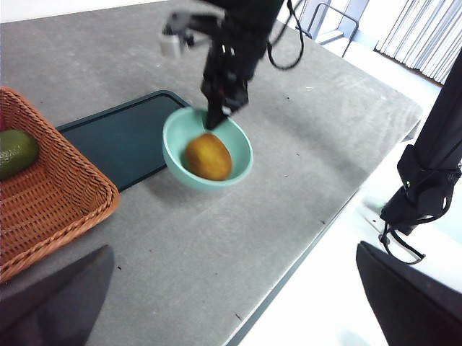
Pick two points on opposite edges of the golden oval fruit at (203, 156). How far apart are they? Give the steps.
Real size ~ 6.9 cm
Opposite edges: (185, 156), (230, 156)
Size in pixels = 230 - 185 = 45 px
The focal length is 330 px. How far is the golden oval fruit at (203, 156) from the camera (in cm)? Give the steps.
Distance = focal length * real size / size in pixels = 330 * 6.9 / 45 = 50.6 cm
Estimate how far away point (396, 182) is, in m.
0.66
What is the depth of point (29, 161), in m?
0.44
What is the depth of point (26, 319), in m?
0.08
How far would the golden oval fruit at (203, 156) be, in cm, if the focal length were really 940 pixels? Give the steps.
Distance = focal length * real size / size in pixels = 940 * 6.9 / 45 = 144.1 cm
